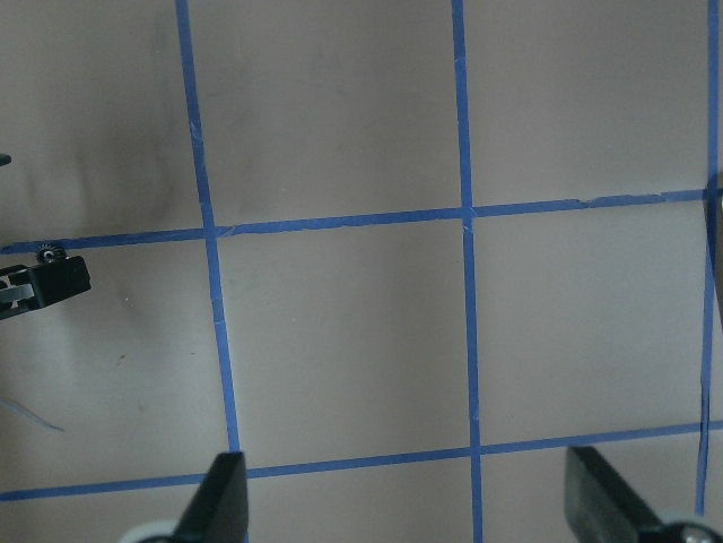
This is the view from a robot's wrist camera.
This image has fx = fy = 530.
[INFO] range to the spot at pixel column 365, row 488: 53.2 centimetres
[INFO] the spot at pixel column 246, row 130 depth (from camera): 46.8 centimetres
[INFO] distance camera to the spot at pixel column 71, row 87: 45.3 centimetres
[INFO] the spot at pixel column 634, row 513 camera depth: 11.1 centimetres
